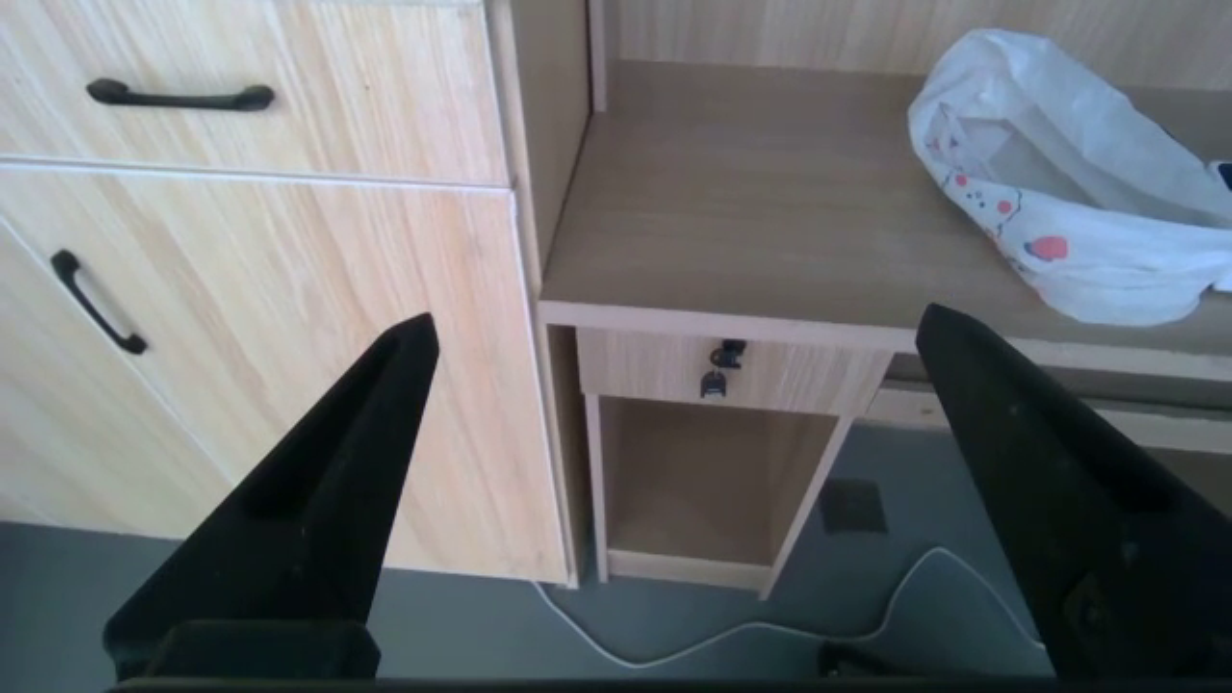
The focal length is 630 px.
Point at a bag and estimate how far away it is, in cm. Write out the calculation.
Pixel: (1109, 172)
Edge pixels: (946, 55), (1196, 305)
Apparent size = sqrt((1196 - 946)^2 + (305 - 55)^2) = 354 px
True size ≈ 34.0 cm
Depth = focal length * true size / apparent size = 630 * 34.0 / 354 = 60.5 cm
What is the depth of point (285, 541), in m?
0.079
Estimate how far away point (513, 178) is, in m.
0.467
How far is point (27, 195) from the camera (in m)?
0.505
